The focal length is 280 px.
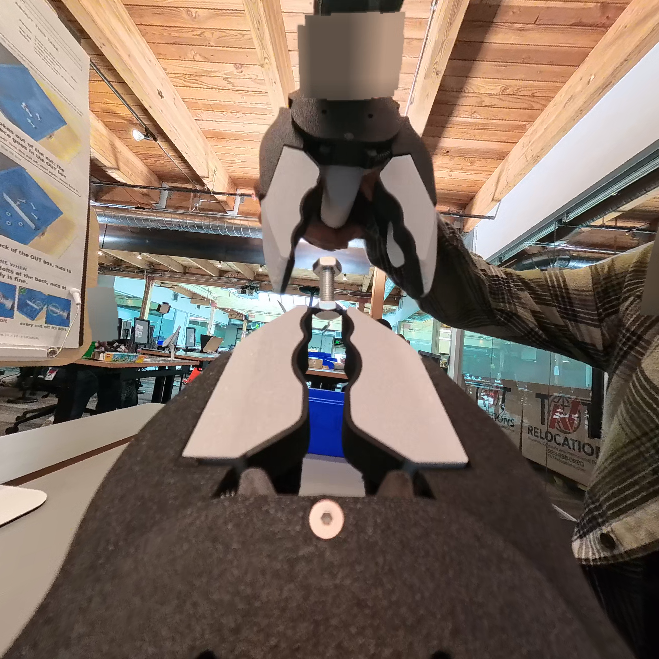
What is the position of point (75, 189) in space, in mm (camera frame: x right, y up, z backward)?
(-333, 184, -363)

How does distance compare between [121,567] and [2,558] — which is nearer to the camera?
[121,567]

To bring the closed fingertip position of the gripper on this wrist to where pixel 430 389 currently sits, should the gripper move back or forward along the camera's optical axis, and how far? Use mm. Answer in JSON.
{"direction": "back", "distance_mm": 62}

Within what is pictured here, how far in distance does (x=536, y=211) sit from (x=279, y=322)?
3328mm

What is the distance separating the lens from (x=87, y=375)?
7.609ft

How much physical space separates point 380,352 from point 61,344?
419 millimetres

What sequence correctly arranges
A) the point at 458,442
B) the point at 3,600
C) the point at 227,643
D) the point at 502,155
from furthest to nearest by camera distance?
the point at 502,155, the point at 3,600, the point at 458,442, the point at 227,643

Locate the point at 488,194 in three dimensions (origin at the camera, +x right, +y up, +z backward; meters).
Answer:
(1.925, 1.635, -3.338)

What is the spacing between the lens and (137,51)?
222.5 centimetres

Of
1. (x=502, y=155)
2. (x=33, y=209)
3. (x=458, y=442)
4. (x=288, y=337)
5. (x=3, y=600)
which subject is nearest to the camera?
(x=458, y=442)

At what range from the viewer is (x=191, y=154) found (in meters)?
3.150

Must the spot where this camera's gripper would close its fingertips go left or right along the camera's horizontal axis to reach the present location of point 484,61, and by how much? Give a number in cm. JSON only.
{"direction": "right", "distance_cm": 121.2}

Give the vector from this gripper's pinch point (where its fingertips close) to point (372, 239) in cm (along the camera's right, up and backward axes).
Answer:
(4.2, 7.7, -12.1)

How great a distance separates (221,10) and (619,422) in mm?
3199

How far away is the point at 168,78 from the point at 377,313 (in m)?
3.613

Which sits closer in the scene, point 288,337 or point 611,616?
point 288,337

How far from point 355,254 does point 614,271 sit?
14.051ft

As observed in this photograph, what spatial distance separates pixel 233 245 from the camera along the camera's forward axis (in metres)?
4.540

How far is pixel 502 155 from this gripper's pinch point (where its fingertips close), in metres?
3.951

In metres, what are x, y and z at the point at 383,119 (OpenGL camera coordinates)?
(0.035, 0.137, -0.180)

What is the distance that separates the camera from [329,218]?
0.224 metres

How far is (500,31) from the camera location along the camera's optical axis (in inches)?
77.07

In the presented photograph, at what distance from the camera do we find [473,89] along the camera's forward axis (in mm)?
2384

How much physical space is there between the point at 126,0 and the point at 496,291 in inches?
133.45

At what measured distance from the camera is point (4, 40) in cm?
29.3

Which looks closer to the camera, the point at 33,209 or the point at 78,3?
the point at 33,209

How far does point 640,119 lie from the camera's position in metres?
1.704
